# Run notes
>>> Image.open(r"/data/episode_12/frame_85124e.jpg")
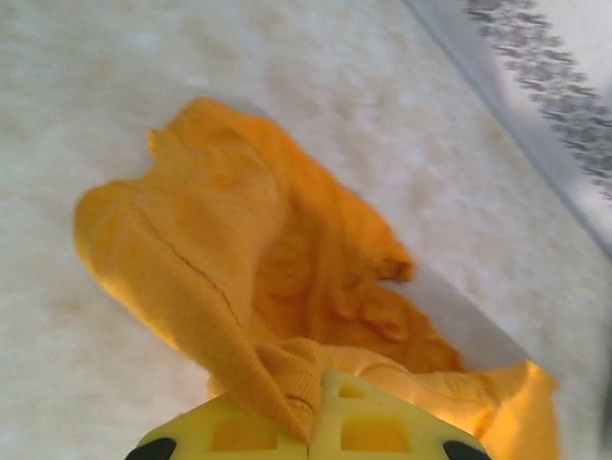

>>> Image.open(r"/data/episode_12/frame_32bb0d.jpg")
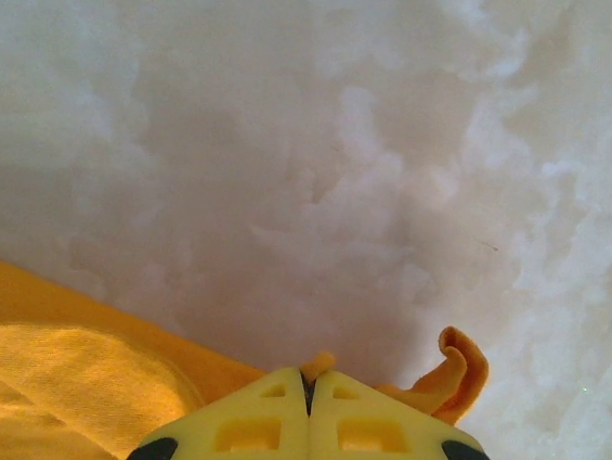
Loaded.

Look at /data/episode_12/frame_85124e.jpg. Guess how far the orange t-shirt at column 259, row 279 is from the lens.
13.9 inches.

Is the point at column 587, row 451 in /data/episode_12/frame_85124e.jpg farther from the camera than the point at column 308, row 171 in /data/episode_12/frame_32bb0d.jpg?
Yes.

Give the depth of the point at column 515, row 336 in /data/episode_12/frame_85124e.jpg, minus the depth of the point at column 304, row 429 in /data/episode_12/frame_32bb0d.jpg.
18.3 inches.

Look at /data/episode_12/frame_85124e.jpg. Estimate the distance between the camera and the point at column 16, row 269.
10.7 inches.

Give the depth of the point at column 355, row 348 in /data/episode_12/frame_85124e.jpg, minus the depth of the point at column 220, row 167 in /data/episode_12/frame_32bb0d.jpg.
9.7 inches.

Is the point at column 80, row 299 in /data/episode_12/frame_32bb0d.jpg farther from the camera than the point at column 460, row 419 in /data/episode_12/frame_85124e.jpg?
No.

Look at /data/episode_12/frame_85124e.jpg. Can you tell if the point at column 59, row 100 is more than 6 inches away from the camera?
Yes.

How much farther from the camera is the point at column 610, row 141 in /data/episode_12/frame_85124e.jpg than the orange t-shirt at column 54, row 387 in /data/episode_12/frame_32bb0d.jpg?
18.1 inches.

